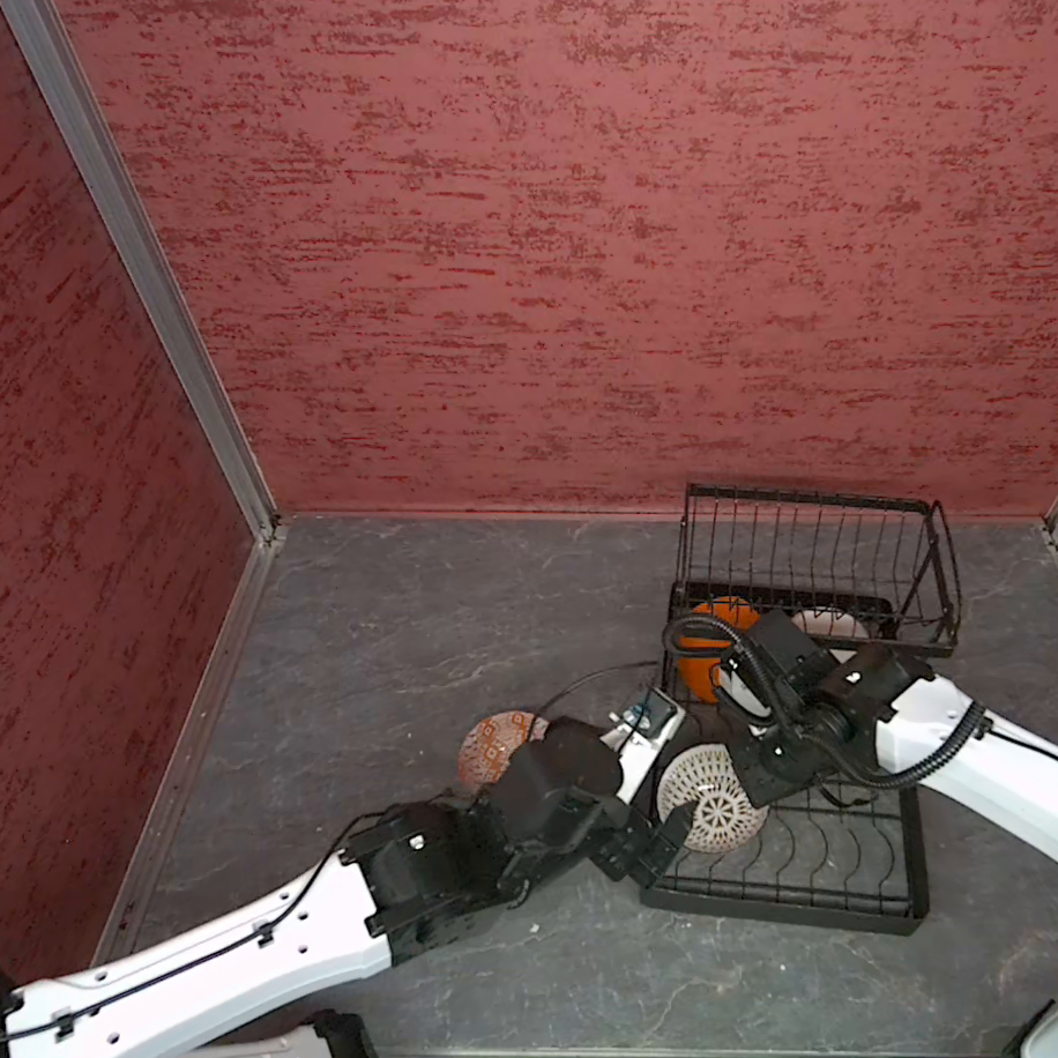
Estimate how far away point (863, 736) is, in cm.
58.5
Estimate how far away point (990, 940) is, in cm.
86.1
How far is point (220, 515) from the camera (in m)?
1.16
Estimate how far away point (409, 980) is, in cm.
82.9
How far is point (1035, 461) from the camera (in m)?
1.21
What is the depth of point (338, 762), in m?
0.98
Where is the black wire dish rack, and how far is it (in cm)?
(848, 850), 90.6 cm
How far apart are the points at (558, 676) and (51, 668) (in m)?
0.54
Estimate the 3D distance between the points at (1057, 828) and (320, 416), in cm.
100.6
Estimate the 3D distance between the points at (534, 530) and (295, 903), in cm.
80.8
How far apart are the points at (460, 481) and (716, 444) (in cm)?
37.4
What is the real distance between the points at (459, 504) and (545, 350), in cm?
31.3
